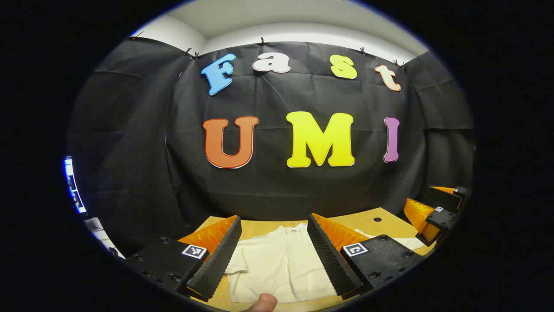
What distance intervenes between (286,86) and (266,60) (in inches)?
10.58

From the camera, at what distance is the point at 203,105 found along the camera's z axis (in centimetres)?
66.2

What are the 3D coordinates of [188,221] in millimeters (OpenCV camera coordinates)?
(-585, 471, 700)

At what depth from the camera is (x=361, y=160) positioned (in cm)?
63.5

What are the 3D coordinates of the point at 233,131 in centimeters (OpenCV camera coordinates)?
(-21.4, -16.1, 66.6)

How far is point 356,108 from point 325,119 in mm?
223

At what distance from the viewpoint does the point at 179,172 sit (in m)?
0.672

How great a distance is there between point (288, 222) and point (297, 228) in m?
0.073

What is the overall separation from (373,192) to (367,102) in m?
0.610

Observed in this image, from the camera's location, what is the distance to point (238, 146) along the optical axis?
2.188 feet

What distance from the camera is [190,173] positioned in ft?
2.201

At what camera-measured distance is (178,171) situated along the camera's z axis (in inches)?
26.32

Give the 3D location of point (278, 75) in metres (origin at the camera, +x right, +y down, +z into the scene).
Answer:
(0.016, -0.523, 0.638)

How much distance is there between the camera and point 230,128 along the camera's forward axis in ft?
2.185

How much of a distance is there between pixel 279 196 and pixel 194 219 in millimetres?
600

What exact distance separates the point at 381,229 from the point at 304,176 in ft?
1.772

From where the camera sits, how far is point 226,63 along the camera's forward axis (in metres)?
0.628

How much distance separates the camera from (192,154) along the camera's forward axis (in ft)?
2.163
